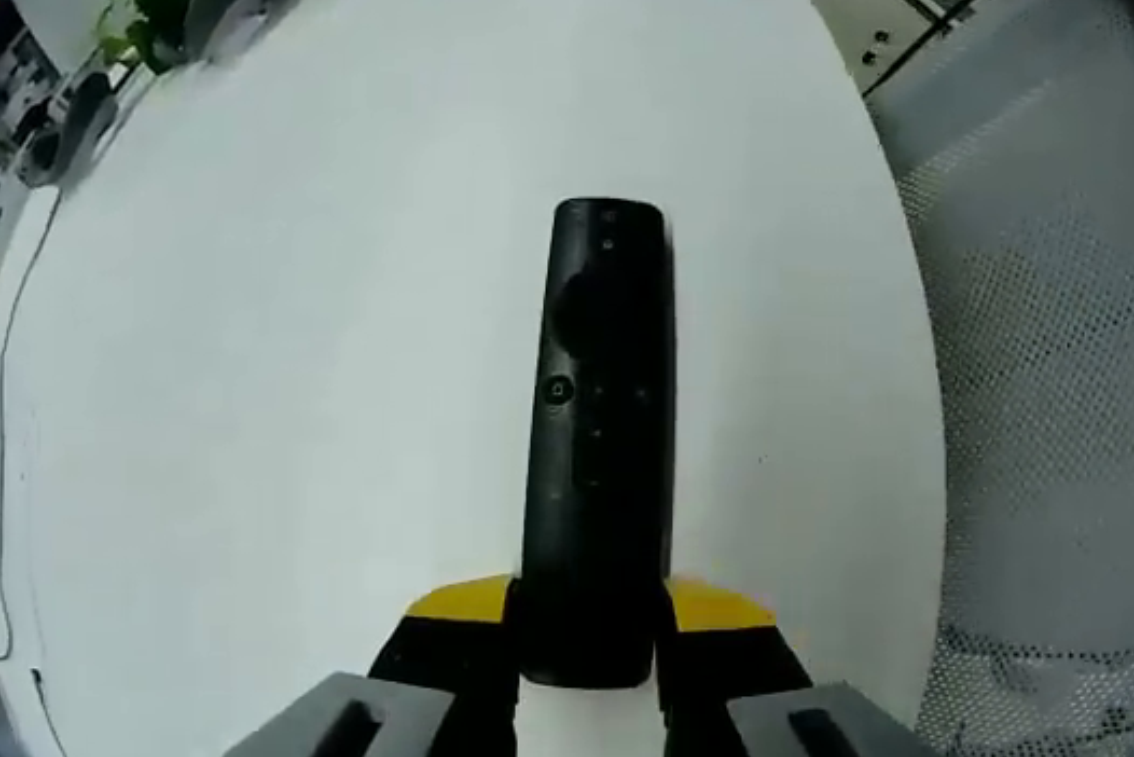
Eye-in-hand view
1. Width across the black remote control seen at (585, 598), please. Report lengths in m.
Somewhere near 0.037 m.
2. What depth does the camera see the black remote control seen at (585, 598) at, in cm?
10.2 cm, roughly.
